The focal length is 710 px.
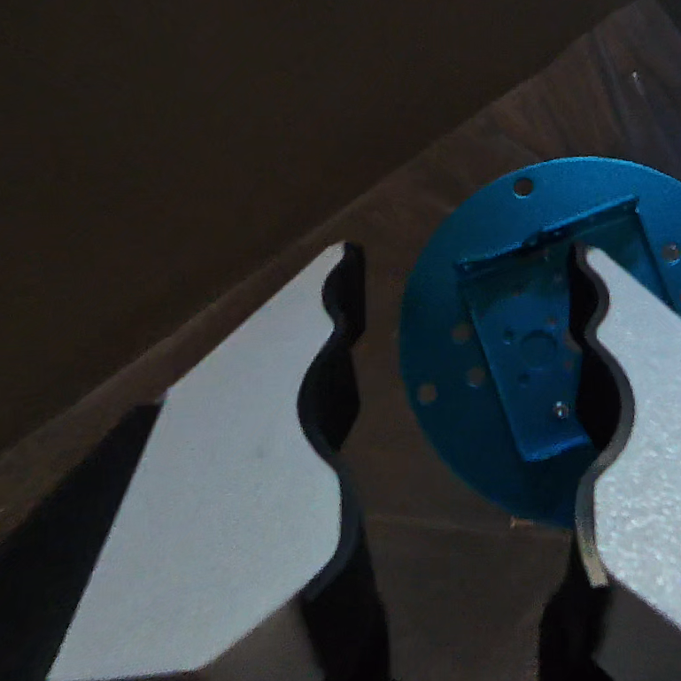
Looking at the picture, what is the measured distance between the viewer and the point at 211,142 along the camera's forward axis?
232 mm

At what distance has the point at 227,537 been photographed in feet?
0.259

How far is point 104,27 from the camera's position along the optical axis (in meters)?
0.242

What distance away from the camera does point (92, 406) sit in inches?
9.42

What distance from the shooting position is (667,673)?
0.204 feet

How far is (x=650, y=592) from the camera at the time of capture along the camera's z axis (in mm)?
65

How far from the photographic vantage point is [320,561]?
0.074 metres
